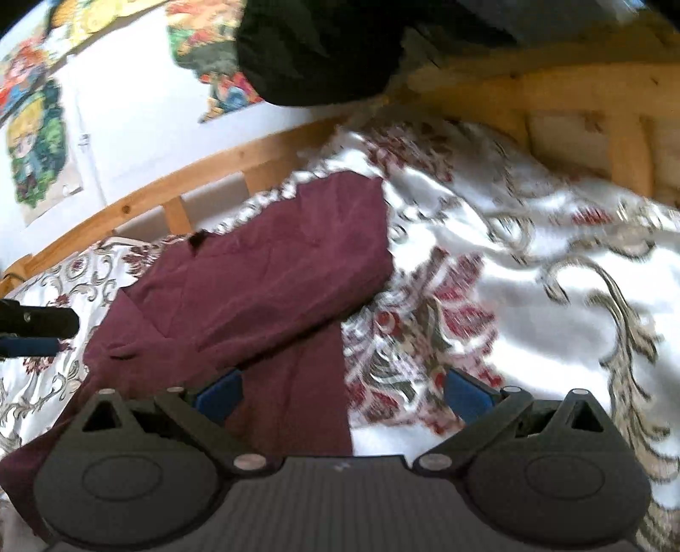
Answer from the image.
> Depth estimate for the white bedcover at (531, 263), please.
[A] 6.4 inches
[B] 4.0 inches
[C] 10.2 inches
[A] 6.4 inches
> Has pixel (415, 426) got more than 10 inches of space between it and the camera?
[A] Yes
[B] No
[B] No
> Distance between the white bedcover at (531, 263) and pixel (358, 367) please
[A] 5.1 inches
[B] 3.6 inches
[A] 5.1 inches
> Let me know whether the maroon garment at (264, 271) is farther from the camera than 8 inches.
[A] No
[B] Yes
[B] Yes
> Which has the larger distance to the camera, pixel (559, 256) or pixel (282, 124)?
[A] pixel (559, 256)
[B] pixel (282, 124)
[B] pixel (282, 124)
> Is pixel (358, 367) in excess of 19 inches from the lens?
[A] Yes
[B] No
[B] No
